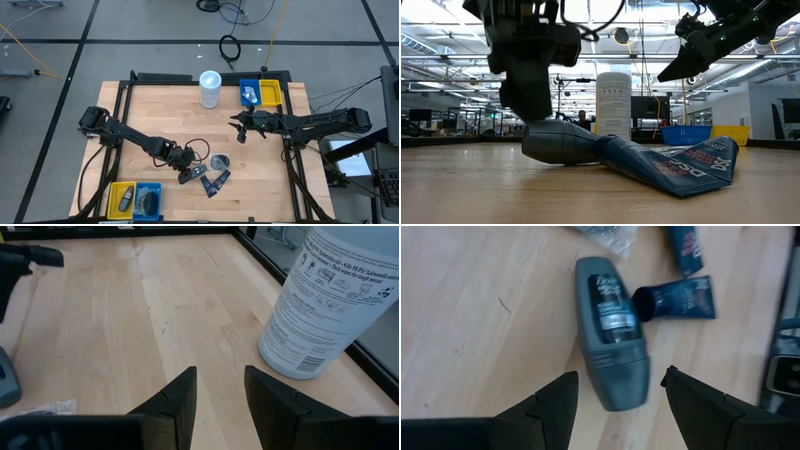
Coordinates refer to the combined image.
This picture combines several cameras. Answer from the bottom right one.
For alignment with the navy sachets @ [678, 297], the direction of travel is right.
In camera coordinates, the navy sachets @ [678, 297] has a depth of 17.0 cm.
To line the gripper up with the grey bottle @ [610, 331], it should move 0.5 cm to the left and 1.9 cm up.
To be level with the grey bottle @ [610, 331], the gripper must still advance 1.9 cm.
